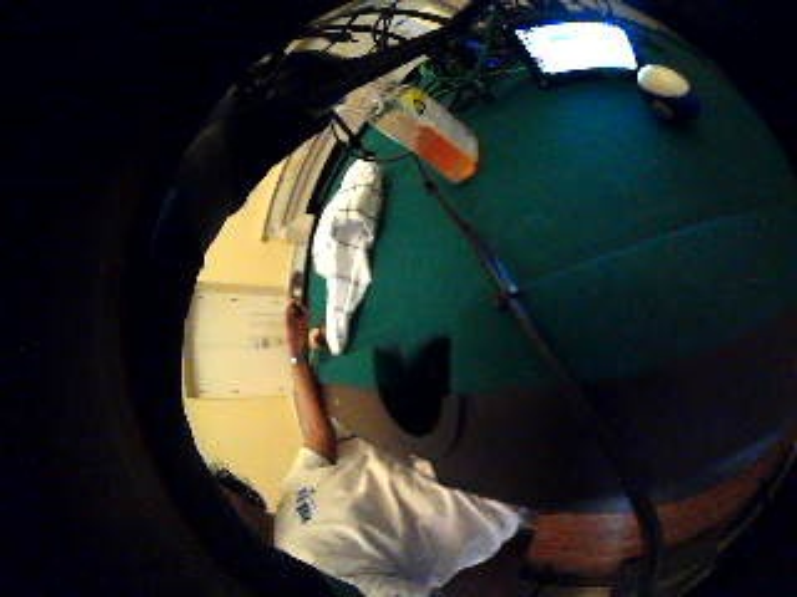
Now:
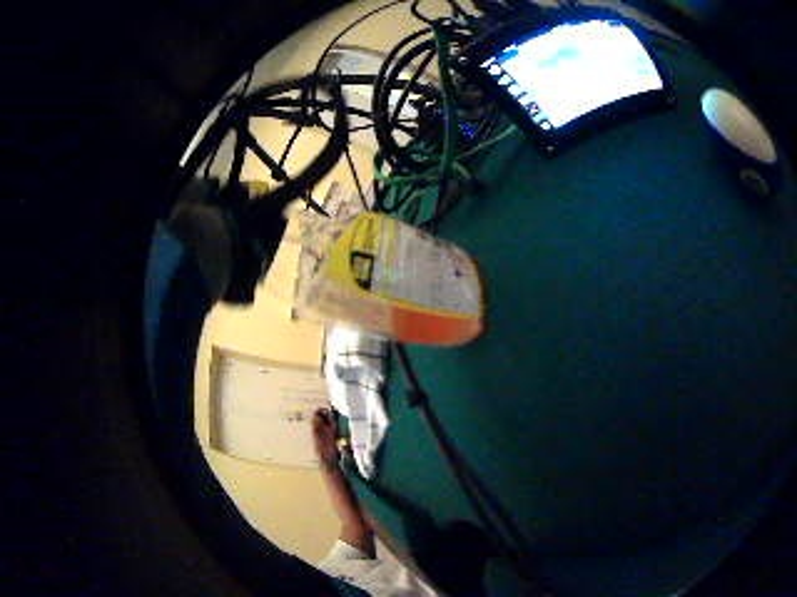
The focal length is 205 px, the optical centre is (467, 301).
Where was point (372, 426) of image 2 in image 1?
[354, 283]
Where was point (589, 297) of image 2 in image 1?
[545, 150]
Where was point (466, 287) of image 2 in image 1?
[471, 142]
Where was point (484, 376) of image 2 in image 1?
[472, 198]
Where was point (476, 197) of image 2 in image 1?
[485, 102]
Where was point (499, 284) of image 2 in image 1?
[491, 148]
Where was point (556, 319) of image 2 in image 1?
[525, 160]
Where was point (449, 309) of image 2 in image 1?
[461, 146]
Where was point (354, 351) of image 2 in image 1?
[354, 208]
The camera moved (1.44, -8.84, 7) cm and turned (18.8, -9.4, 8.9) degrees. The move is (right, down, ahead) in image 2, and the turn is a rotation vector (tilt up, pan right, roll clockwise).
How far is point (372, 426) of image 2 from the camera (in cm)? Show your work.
In image 1: (354, 283)
Lens distortion: too large to triangulate
Estimated depth ~ 24.8 cm
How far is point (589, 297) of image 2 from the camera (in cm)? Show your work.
In image 1: (545, 150)
Lens distortion: too large to triangulate
Estimated depth ~ 8.8 cm
